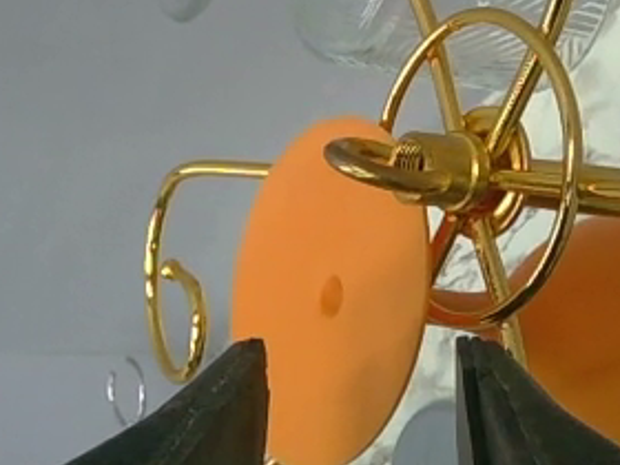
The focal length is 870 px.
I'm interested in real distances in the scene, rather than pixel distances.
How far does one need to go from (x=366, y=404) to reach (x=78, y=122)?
0.49 m

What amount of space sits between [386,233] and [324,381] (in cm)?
3.4

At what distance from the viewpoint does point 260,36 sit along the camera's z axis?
0.55 meters

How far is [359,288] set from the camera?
16.5 centimetres

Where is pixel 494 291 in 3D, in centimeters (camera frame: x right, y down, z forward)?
(3.3, 1.0, 15.0)

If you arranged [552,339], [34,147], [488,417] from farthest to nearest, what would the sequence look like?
[34,147] → [552,339] → [488,417]

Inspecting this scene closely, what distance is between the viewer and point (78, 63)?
1.808 ft

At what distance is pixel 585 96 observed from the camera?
1.815ft

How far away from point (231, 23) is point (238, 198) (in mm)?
225

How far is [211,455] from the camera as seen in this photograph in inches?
4.23

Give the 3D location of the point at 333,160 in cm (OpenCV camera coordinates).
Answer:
(0.4, -1.2, 14.3)

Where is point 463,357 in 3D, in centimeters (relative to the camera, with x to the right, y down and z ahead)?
(2.4, 2.0, 13.5)

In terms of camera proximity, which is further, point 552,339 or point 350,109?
point 350,109

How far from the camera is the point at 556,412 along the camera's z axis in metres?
0.10

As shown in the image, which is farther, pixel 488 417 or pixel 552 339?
pixel 552 339

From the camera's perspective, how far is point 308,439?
17.3 centimetres

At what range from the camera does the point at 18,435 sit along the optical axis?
93.4 cm

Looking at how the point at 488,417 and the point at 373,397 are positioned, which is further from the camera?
the point at 373,397

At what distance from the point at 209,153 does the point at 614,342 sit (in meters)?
0.49

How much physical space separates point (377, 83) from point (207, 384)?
1.680ft

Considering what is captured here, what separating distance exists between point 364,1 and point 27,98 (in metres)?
0.41

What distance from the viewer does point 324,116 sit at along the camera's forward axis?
64.6cm

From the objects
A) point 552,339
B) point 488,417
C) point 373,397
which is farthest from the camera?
point 552,339
